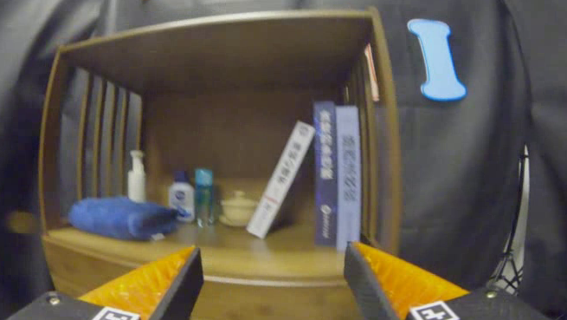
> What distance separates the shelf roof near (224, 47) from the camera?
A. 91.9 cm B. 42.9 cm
B
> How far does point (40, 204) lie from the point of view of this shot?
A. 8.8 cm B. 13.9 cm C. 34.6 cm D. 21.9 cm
C
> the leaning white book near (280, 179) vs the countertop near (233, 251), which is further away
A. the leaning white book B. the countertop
A
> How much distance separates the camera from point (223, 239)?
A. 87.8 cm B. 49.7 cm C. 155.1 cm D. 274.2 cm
B
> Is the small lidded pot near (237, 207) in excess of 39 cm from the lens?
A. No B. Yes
B
